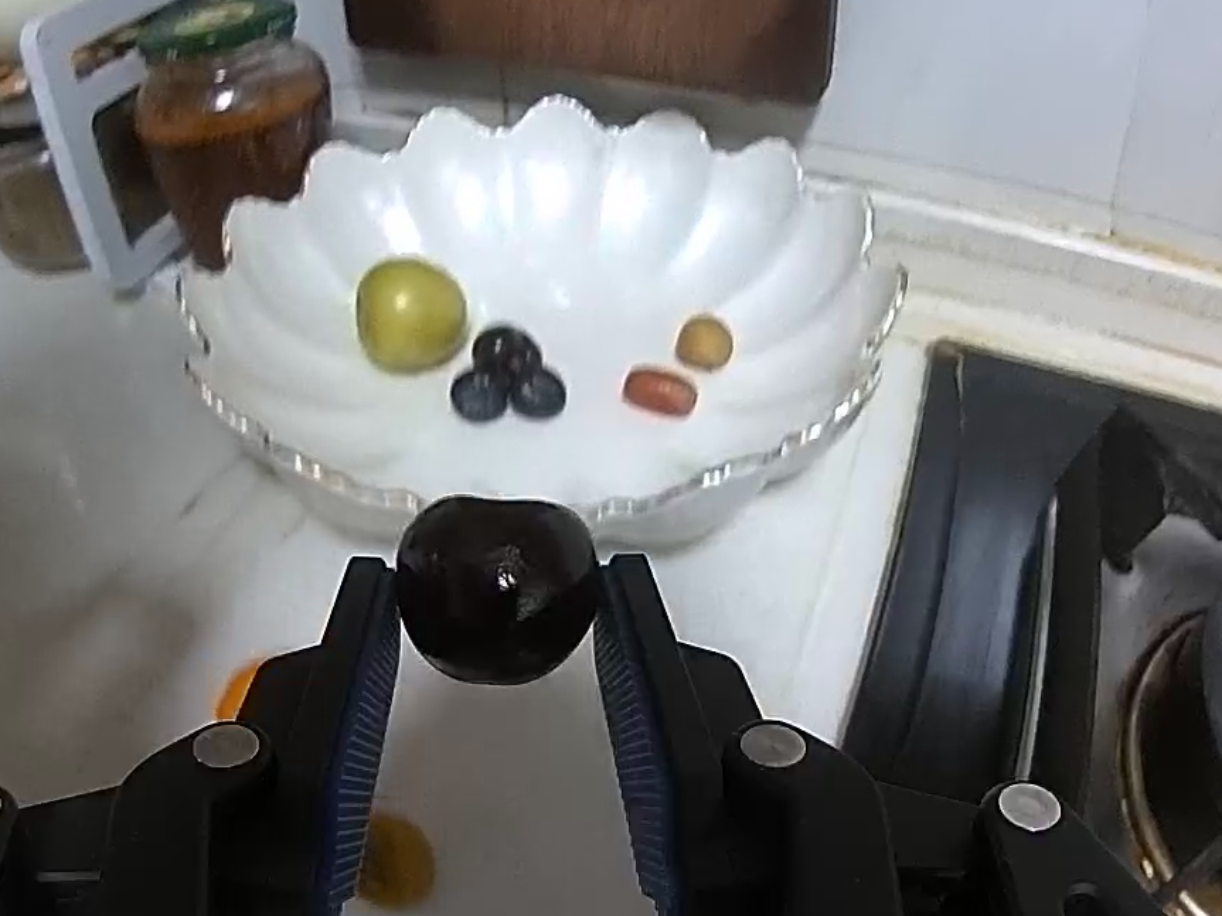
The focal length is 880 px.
Prompt: If you swept your eyes down from the top edge of the picture, which of the small yellow fruit at [408, 300] or the jar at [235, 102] would you come to first?
Response: The jar.

Prompt: With a gradient filter shading the upper part of the frame, which of the jar or the small yellow fruit at [408, 300] receives heavier shading?
Response: The jar.

Prompt: Which thirds line could the jar reach without crossing the centre of the frame: right or left?
Response: Left.

